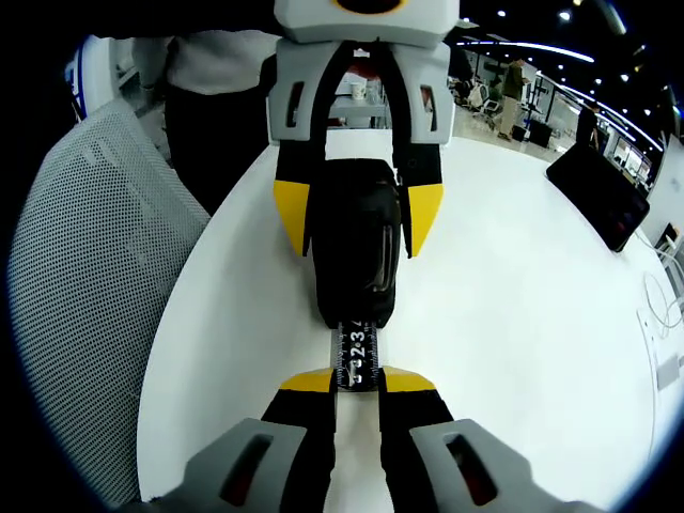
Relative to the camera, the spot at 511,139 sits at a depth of 269 cm.
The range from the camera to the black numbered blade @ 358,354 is 12 cm.
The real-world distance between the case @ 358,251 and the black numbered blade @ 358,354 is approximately 6 cm.
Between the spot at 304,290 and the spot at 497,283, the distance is 15 cm.
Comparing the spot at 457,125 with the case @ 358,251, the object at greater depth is the spot at 457,125.
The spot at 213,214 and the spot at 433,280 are 27 cm apart.
